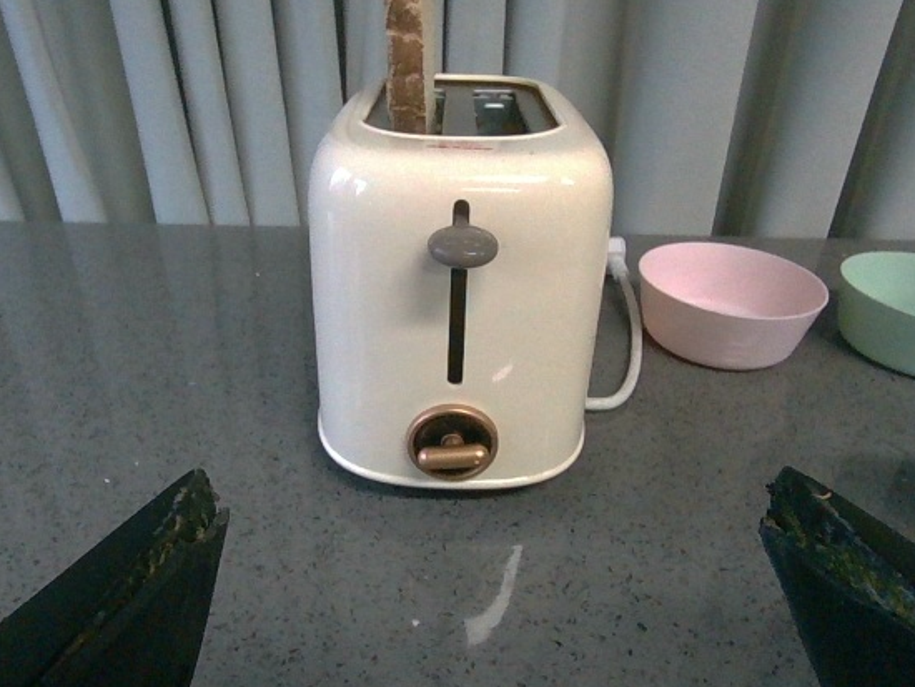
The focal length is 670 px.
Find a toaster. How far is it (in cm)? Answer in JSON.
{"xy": [458, 238], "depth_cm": 22.3}
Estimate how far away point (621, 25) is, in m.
0.556
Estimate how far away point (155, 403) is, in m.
0.382
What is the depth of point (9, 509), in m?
0.307
